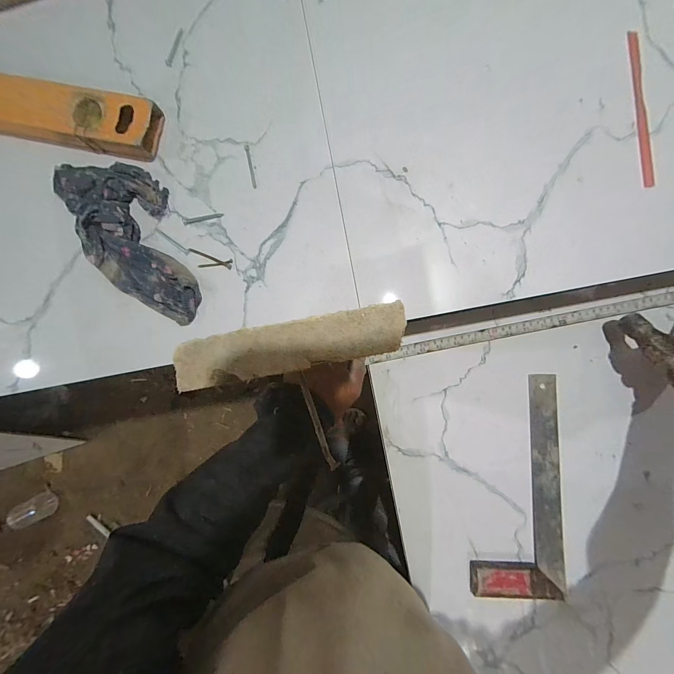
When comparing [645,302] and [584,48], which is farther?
[645,302]

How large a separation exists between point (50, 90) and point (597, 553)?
36.01 inches

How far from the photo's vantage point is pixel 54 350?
0.38 meters

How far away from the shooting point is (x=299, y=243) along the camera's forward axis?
36.7cm

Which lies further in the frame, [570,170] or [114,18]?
[114,18]

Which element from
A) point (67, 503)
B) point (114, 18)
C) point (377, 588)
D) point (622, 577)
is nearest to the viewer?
point (377, 588)

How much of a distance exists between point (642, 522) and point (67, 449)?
5.548 feet

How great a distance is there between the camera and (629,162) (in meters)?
0.35

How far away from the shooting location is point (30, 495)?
121.5cm

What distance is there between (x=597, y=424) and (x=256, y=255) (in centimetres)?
52.0

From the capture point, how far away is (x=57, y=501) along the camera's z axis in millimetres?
1253

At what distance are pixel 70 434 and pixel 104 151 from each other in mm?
1245

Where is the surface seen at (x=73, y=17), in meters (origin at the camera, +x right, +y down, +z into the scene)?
(-0.331, -0.402, 0.393)

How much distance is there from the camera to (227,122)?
37.9 centimetres

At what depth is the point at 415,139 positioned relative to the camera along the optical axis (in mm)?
366

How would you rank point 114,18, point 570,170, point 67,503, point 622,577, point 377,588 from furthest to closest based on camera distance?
point 67,503 → point 622,577 → point 114,18 → point 570,170 → point 377,588

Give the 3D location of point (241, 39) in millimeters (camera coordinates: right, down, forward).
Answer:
(-116, -362, 380)

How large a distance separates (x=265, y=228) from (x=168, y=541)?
328 mm

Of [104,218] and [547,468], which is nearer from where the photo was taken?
[104,218]

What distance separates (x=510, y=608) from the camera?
435 millimetres

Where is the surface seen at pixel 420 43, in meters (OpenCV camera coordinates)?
(0.100, -0.352, 0.375)

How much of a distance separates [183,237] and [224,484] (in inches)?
11.18

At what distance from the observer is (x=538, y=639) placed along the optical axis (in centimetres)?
42.9
